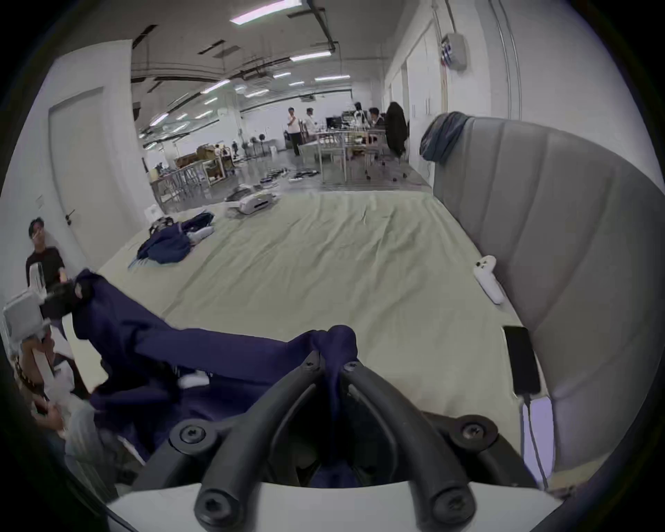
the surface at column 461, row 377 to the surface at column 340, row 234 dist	49.1 cm.
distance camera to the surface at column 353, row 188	249.7 cm.
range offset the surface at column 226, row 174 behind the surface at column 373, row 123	107.4 cm.
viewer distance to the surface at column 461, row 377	24.1 cm.
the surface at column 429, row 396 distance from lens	23.0 cm.
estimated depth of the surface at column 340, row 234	60.1 cm.
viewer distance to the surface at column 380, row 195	85.5 cm.
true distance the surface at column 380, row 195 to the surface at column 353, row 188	179.6 cm.
